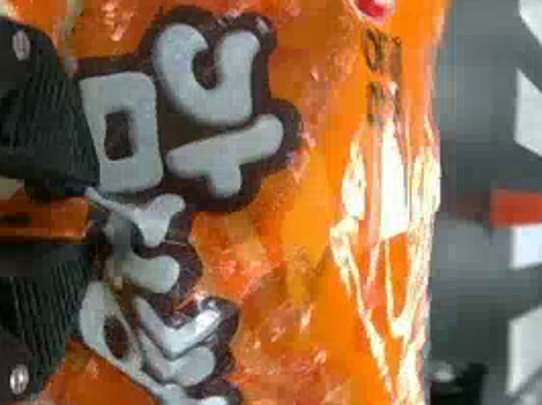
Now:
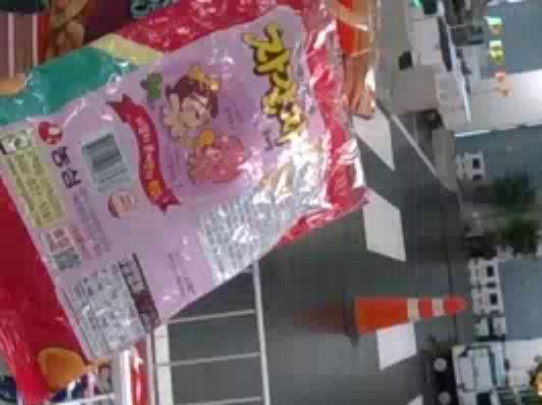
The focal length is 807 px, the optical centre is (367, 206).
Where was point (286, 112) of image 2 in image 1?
out of view
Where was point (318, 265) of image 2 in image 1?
[460, 147]
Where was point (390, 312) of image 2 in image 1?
[530, 209]
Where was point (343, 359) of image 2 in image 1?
[474, 250]
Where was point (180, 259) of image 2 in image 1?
out of view
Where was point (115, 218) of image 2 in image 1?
out of view
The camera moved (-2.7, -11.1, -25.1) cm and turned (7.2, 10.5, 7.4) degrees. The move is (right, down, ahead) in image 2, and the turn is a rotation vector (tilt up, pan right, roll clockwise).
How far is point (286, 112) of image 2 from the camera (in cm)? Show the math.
In image 1: out of view, so can't triangulate
Depth ≈ 44.5 cm
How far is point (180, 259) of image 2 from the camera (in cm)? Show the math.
In image 1: out of view, so can't triangulate
Depth ≈ 42.7 cm
